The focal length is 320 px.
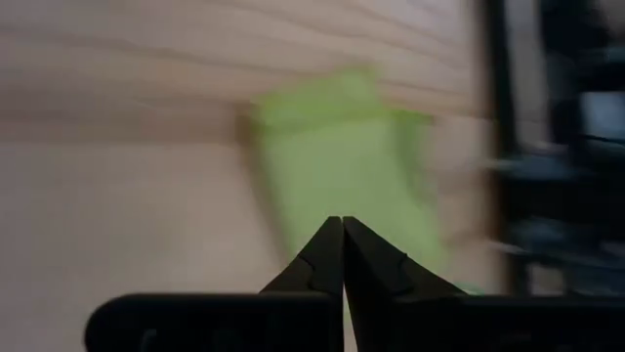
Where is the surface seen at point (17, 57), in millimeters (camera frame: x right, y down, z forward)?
(-132, -54, 138)

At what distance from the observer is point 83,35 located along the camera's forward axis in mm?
152

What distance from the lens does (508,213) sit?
413mm

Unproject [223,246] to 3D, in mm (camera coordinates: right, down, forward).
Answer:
(-55, 40, 188)

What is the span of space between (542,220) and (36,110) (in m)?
0.501

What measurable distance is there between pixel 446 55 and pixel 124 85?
0.316 meters

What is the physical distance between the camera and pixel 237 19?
0.657 ft

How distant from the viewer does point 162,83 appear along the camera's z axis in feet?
0.566

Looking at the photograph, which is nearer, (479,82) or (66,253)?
(66,253)

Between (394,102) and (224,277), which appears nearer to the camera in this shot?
(224,277)

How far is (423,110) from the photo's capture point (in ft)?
1.025

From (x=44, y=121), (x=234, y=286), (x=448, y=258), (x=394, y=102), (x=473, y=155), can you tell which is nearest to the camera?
(x=44, y=121)

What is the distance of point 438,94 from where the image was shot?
0.331m

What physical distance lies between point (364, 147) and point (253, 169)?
0.102 metres

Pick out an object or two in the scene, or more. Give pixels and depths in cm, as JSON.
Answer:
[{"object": "towel", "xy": [341, 167], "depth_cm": 24.6}]

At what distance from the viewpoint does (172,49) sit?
0.579ft

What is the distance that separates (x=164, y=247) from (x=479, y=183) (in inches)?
13.78

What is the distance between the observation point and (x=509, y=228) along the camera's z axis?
41.4 centimetres
